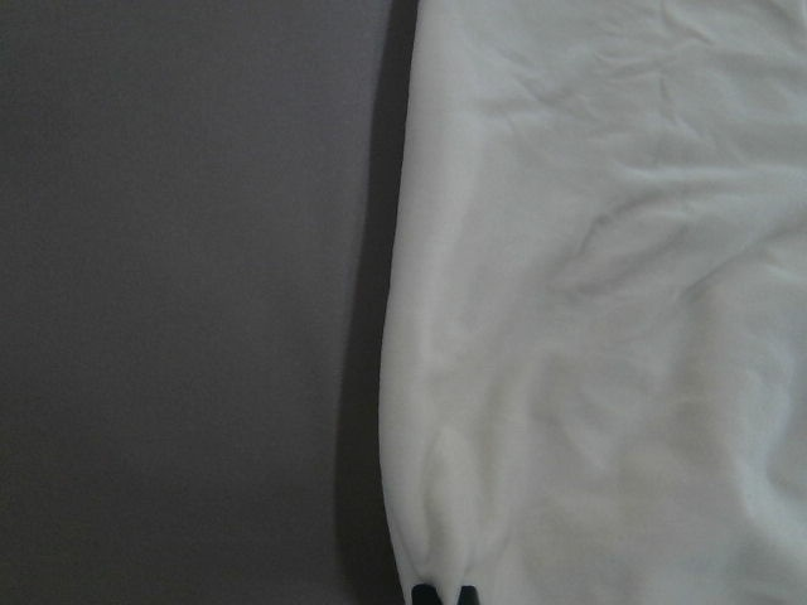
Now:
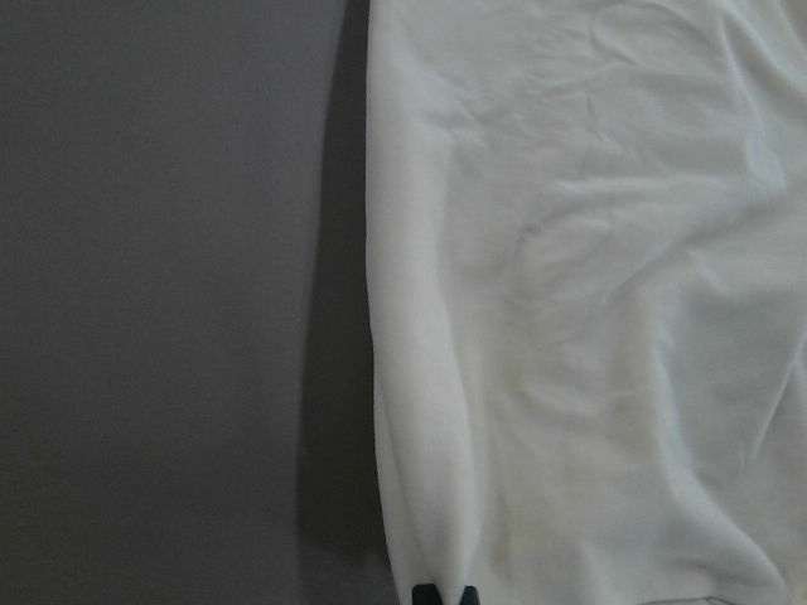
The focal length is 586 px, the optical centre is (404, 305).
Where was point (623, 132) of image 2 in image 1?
[699, 117]
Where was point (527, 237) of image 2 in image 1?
[596, 228]
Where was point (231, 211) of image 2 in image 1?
[280, 195]
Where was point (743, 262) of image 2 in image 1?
out of view
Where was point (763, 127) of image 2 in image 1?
out of view
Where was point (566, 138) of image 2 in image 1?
[638, 121]
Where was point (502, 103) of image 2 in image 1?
[569, 84]
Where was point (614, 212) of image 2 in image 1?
[689, 202]
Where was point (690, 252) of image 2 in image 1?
[771, 247]
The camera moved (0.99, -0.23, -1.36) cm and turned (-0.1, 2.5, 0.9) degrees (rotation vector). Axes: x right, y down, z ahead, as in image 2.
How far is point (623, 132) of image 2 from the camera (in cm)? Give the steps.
Same point in image 1: (699, 117)
Lens distortion: small
Without the rotation = (699, 117) rotated by (0.1, -2.5, -0.9) degrees = (665, 115)
Disparity in x = 665 − 623 = 42 px
Pixels from centre = 665 − 404 = 261 px
Depth = (focal length × move right − pixels from centre × move ahead) ÷ disparity = (586 × 0.99 − 261 × (-1.36)) ÷ 42 = (580.14 − (-354.96)) ÷ 42 = 935.1 ÷ 42 = 22.3 cm
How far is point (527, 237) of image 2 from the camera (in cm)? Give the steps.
Same point in image 1: (596, 228)
Lens distortion: small
Without the rotation = (596, 228) rotated by (0.1, -2.5, -0.9) degrees = (567, 225)
Disparity in x = 567 − 527 = 40 px
Pixels from centre = 567 − 404 = 163 px
Depth = (focal length × move right − pixels from centre × move ahead) ÷ disparity = (586 × 0.99 − 163 × (-1.36)) ÷ 40 = (580.14 − (-221.68)) ÷ 40 = 801.82 ÷ 40 = 20.0 cm
